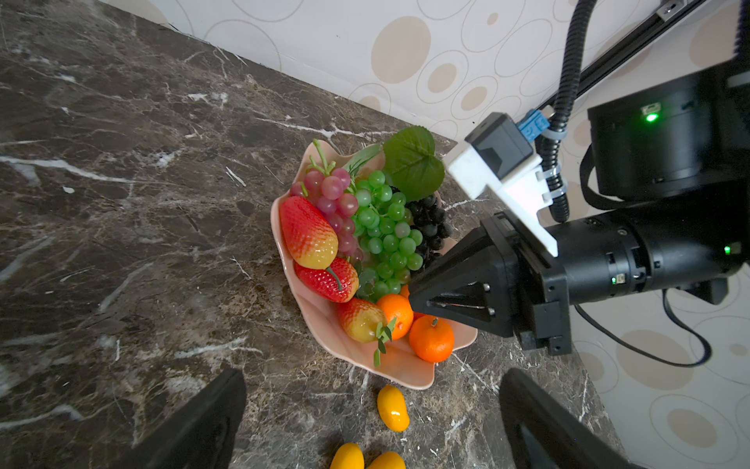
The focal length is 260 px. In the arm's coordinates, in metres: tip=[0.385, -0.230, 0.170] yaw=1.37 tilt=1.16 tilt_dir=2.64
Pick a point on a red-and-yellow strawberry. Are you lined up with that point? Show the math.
Red-and-yellow strawberry: pixel (311, 240)
Spot straight below the gripper: (253, 410)
Gap right in the image ~ -0.003 m
Gap up in the image ~ 0.098 m
Image right, in the arm's axes = (cos(yaw), sin(yaw)) = (cos(1.37), sin(1.37)) = (0.199, 0.980)
Image up, in the arm's axes = (-sin(yaw), cos(yaw)) = (-0.980, 0.199)
Move = gap right * image right + gap up * image up = -0.003 * (0.199, 0.980) + 0.098 * (-0.980, 0.199) = (-0.097, 0.017) m
Goal = tip + move = (0.385, -0.230) + (-0.097, 0.017) = (0.288, -0.213) m
Distance to move = sqrt((-0.097)**2 + 0.017**2) = 0.098 m
Lined up (within 0.02 m)? 0.098 >= 0.02, so no
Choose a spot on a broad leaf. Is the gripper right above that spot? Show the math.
Broad leaf: pixel (415, 170)
Spot straight below the gripper: (253, 410)
Gap right in the image ~ 0.099 m
Gap up in the image ~ 0.211 m
Image right, in the arm's axes = (cos(yaw), sin(yaw)) = (cos(1.37), sin(1.37)) = (0.199, 0.980)
Image up, in the arm's axes = (-sin(yaw), cos(yaw)) = (-0.980, 0.199)
Move = gap right * image right + gap up * image up = 0.099 * (0.199, 0.980) + 0.211 * (-0.980, 0.199) = (-0.187, 0.139) m
Goal = tip + move = (0.385, -0.230) + (-0.187, 0.139) = (0.198, -0.091) m
Distance to move = sqrt((-0.187)**2 + 0.139**2) = 0.233 m
Lined up (within 0.02 m)? 0.233 >= 0.02, so no
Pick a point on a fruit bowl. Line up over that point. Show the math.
Fruit bowl: pixel (402, 367)
Spot straight below the gripper: (253, 410)
Gap right in the image ~ 0.104 m
Gap up in the image ~ 0.029 m
Image right, in the arm's axes = (cos(yaw), sin(yaw)) = (cos(1.37), sin(1.37)) = (0.199, 0.980)
Image up, in the arm's axes = (-sin(yaw), cos(yaw)) = (-0.980, 0.199)
Move = gap right * image right + gap up * image up = 0.104 * (0.199, 0.980) + 0.029 * (-0.980, 0.199) = (-0.008, 0.108) m
Goal = tip + move = (0.385, -0.230) + (-0.008, 0.108) = (0.377, -0.122) m
Distance to move = sqrt((-0.008)**2 + 0.108**2) = 0.108 m
Lined up already (within 0.02 m)? 0.108 >= 0.02, so no
